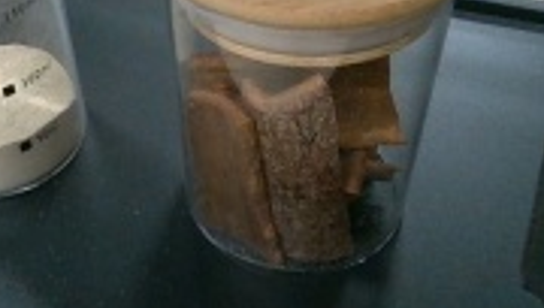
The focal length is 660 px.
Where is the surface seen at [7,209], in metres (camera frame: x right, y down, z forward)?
(-0.081, 0.017, 0.192)

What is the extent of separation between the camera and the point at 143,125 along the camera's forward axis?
0.718ft

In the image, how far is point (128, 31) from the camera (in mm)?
254

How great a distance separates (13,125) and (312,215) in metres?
0.086

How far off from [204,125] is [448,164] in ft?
0.290

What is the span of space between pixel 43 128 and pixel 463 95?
13.9 centimetres

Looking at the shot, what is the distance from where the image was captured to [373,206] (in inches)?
6.76

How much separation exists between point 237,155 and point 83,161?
73 mm

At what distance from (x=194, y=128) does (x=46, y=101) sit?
50 mm

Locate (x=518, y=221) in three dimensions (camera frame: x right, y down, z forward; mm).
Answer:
(67, 18, 199)

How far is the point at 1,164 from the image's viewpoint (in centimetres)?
18.4

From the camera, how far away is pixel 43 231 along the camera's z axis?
0.616 feet

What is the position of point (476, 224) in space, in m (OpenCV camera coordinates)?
(0.055, 0.019, 0.197)

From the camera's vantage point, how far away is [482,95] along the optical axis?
0.764 feet

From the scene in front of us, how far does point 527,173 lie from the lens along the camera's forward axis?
0.211 m

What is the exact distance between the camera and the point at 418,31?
5.20 inches

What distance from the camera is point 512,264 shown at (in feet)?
0.620
